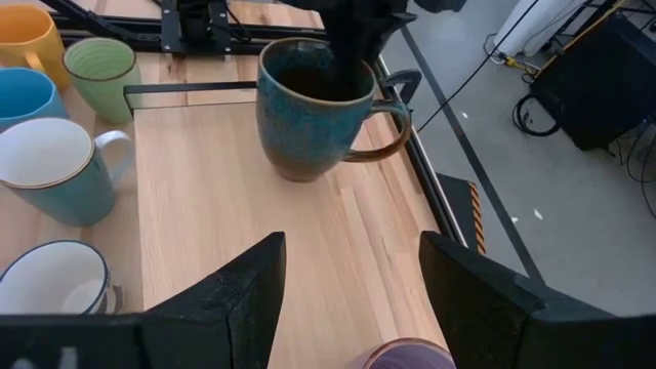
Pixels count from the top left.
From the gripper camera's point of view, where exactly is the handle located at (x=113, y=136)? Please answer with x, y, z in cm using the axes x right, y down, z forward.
(-25.8, -6.1, 40.1)
